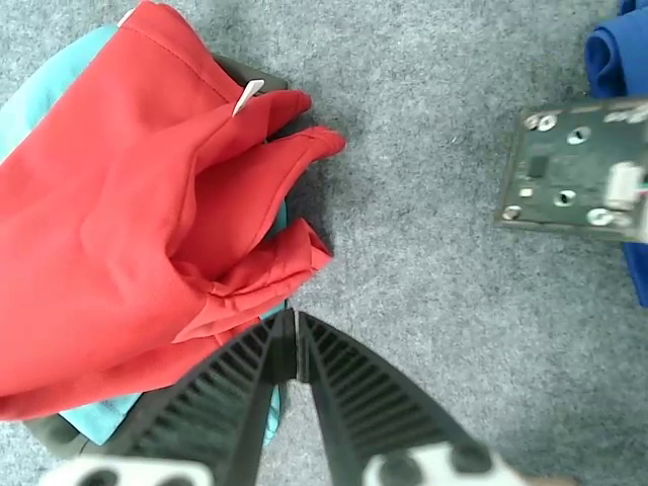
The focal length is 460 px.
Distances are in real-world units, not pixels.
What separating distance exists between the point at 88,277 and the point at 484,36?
0.761 ft

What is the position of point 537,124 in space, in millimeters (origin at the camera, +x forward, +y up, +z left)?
(137, 36, -64)

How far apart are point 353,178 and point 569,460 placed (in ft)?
0.631

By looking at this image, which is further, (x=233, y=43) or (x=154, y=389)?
(x=233, y=43)

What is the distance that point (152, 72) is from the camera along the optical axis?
221mm

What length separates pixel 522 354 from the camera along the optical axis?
9.79 inches

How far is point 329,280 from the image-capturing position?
0.273m

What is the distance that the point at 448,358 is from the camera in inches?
10.13

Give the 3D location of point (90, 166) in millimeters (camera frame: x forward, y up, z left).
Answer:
(209, 35, 106)

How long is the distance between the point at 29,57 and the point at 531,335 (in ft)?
1.225

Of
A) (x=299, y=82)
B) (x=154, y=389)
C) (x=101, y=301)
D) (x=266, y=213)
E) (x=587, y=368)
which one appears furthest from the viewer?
(x=299, y=82)

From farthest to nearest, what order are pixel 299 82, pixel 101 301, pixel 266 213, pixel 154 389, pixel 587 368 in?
pixel 299 82, pixel 587 368, pixel 154 389, pixel 266 213, pixel 101 301

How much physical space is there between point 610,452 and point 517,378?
58mm

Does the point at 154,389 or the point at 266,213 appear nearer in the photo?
the point at 266,213

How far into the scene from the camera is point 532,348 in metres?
0.248

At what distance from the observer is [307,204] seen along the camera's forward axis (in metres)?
0.276

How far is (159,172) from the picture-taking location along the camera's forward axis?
0.509ft

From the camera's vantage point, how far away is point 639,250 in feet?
0.749

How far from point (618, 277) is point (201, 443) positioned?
9.26 inches

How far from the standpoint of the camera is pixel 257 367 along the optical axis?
0.358 ft

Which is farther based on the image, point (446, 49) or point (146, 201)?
point (446, 49)

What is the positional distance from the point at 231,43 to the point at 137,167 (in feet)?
0.520

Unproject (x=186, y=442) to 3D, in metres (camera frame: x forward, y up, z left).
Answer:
(0.084, -0.036, 0.025)
